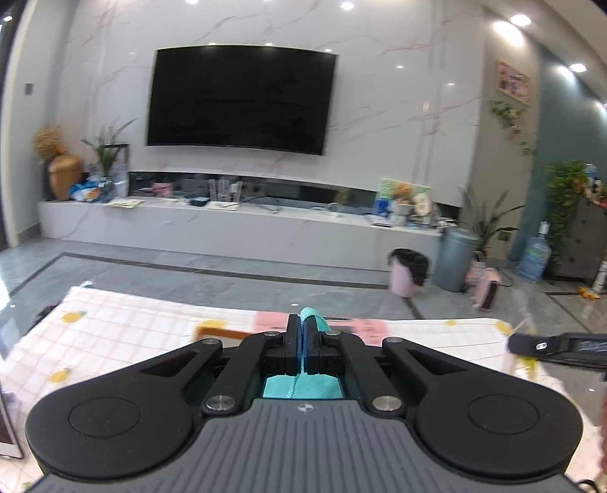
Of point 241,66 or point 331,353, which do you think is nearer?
point 331,353

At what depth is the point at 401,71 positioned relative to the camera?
1.550 metres

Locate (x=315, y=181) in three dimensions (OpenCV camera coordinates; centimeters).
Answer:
(8.2, -47.4, 186.0)

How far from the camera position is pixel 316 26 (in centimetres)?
140.5

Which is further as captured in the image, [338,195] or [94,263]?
[338,195]

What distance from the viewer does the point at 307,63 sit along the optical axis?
4.728 ft

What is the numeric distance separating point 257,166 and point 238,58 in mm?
733

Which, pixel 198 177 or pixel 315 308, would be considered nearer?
pixel 315 308

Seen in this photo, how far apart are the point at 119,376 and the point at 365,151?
1.916m

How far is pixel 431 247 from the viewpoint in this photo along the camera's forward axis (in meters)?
1.797

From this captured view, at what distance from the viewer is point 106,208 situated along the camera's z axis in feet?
5.099

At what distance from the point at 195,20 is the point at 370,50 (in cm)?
120.4

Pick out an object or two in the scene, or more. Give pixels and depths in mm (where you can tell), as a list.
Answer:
- teal knit fabric [301, 387]
- checked cloth [125, 330]: 468 mm

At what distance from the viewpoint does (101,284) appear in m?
1.236

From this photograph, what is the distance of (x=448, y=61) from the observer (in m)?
1.506

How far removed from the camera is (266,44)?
4.730 feet

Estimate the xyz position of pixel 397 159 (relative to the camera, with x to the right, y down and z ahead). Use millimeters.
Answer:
(648, -641, 1810)

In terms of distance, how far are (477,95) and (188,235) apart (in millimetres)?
2324
